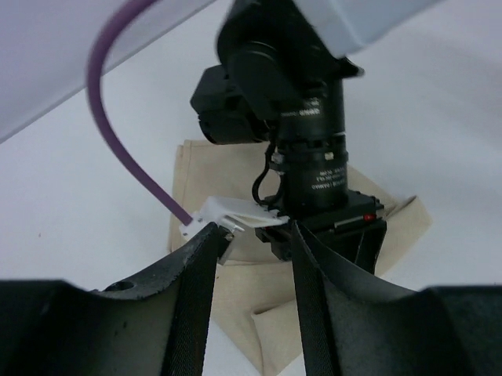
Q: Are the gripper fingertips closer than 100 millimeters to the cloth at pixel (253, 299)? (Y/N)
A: N
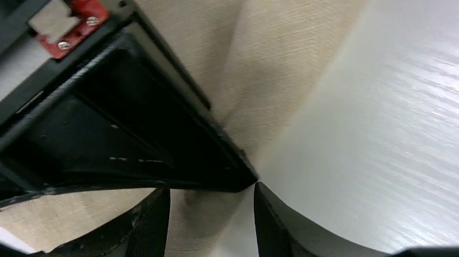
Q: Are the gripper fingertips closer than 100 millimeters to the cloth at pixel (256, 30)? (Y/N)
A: Y
